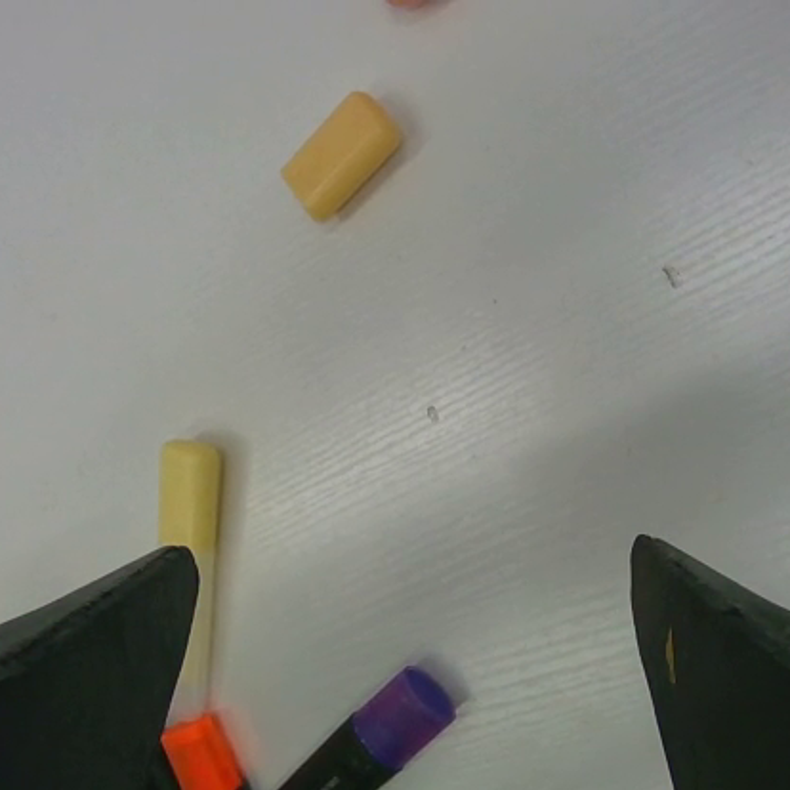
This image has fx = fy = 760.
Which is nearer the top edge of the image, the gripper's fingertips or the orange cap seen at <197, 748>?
The gripper's fingertips are nearer the top of the image than the orange cap seen at <197, 748>.
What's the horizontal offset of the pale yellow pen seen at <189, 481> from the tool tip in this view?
0.088 m to the left, more or less.
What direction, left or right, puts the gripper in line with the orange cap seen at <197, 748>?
Looks like left.
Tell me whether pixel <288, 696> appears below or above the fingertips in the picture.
In the picture, pixel <288, 696> is below the fingertips.
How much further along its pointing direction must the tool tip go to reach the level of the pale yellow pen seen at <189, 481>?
Roughly 0.098 m.
